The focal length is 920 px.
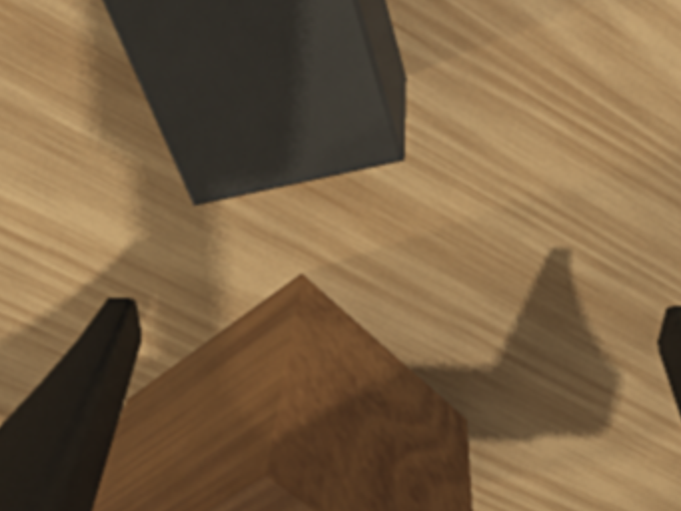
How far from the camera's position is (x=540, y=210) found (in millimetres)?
192

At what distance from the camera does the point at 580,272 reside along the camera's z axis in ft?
0.66

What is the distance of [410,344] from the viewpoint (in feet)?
0.71

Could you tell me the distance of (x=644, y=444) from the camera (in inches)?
9.03

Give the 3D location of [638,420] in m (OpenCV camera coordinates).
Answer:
(0.073, 0.041, 0.225)

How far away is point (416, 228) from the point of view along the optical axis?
0.645ft

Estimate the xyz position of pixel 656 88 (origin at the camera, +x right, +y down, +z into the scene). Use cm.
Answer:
(6.1, -3.2, 17.4)

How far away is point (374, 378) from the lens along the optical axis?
20.5 centimetres

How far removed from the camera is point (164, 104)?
14.6 centimetres

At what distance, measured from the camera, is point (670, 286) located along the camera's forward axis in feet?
0.66

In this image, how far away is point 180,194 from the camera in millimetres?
196

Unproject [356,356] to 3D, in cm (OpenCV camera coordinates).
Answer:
(0.4, 2.2, 20.4)
